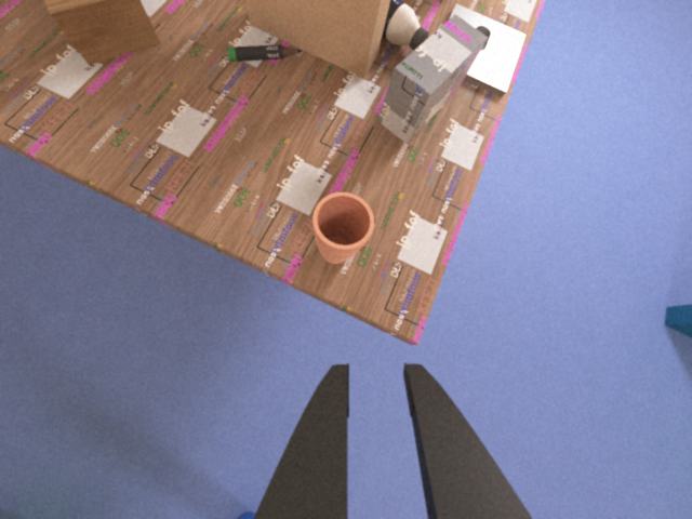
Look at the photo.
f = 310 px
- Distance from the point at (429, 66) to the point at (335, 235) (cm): 23.3
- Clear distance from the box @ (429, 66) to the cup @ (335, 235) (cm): 16.4
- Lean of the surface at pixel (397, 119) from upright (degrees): 0
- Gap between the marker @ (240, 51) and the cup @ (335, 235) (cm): 27.8
